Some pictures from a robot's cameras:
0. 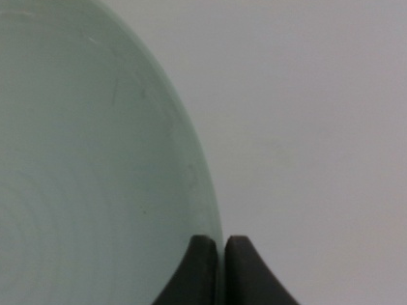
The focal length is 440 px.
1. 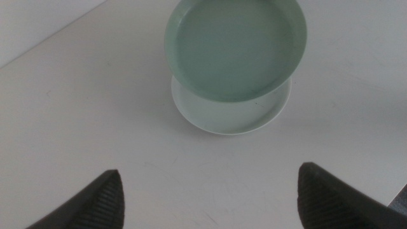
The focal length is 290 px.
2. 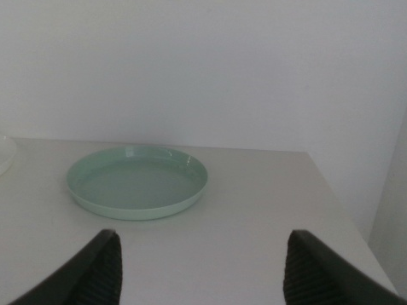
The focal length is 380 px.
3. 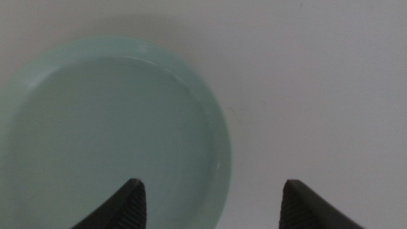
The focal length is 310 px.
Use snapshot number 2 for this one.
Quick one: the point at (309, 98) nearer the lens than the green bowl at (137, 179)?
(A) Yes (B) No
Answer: (B)
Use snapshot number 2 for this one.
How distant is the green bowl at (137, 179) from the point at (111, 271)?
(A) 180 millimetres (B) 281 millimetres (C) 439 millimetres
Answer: (C)
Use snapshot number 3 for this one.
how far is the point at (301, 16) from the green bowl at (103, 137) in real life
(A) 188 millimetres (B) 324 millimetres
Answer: (A)
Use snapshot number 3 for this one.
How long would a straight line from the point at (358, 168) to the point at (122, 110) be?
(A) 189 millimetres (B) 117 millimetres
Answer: (A)
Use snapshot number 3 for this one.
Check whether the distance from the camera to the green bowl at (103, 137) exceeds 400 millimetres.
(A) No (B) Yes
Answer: (A)
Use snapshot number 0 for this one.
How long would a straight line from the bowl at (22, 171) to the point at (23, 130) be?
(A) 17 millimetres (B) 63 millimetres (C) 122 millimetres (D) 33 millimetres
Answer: (A)
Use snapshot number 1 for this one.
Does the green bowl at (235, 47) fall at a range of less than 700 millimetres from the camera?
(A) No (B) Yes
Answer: (B)
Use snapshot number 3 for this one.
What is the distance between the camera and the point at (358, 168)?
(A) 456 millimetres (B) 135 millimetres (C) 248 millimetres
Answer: (C)
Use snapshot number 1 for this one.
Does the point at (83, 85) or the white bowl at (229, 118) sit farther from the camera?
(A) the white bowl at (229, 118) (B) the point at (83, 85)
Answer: (B)
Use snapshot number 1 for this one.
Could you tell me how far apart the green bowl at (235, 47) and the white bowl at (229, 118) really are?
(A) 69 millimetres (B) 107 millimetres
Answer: (B)
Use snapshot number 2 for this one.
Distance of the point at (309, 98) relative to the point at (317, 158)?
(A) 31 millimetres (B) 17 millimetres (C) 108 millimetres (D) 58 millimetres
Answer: (C)
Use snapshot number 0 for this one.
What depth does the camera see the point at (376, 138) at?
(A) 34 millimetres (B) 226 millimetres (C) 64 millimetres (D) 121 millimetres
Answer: (B)
